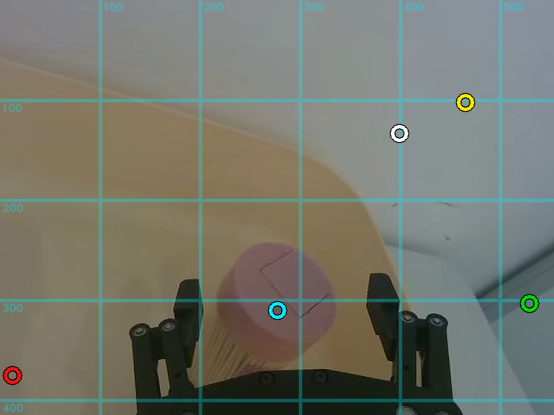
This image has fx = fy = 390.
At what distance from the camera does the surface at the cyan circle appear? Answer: 14.9cm, roughly.
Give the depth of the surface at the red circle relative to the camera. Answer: The depth is 15.6cm.
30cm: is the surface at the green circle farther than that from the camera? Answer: Yep.
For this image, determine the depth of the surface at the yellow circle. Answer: Maybe 25.2cm.
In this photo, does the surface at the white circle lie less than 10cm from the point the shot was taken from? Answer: Nope.
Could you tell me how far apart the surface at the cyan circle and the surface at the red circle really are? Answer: Somewhere around 11.3cm.
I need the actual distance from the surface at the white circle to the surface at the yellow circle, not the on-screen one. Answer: That's roughly 4.4cm.
